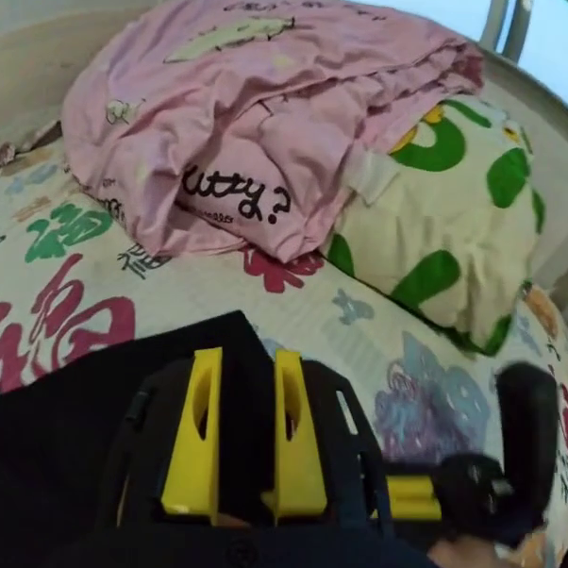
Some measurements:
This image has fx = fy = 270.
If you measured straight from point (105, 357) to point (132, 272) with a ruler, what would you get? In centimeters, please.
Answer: Around 14.0 centimeters
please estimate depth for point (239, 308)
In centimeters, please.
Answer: Around 32.6 centimeters
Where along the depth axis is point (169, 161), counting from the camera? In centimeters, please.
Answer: Around 33.3 centimeters
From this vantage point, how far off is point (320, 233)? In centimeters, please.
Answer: Around 39.5 centimeters
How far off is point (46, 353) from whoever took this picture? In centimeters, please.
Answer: Around 21.5 centimeters
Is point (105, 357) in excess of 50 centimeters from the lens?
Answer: No
